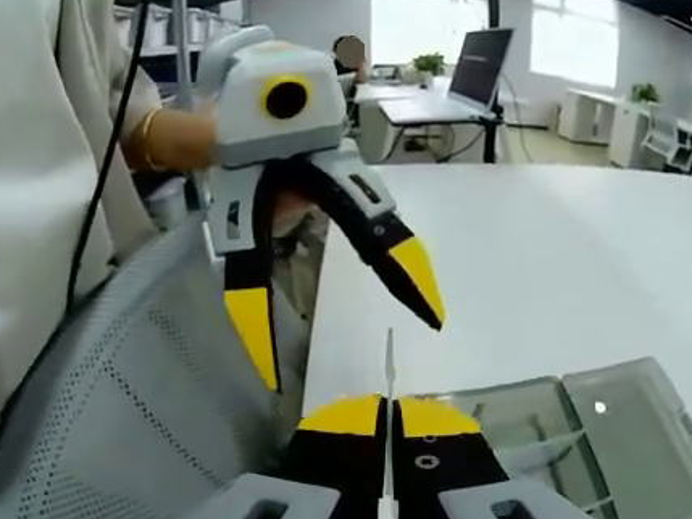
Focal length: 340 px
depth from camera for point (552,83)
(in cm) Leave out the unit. 366.7
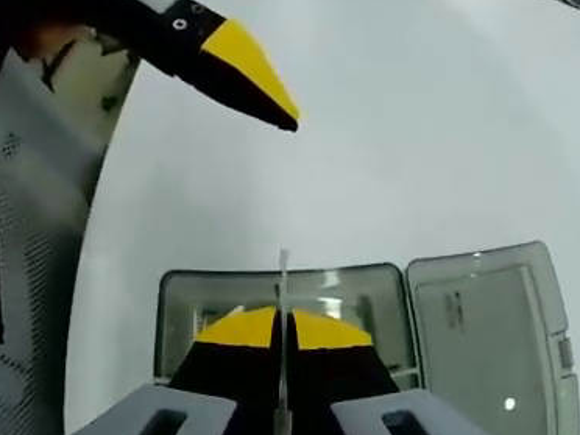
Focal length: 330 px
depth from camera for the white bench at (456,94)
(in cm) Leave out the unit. 28.8
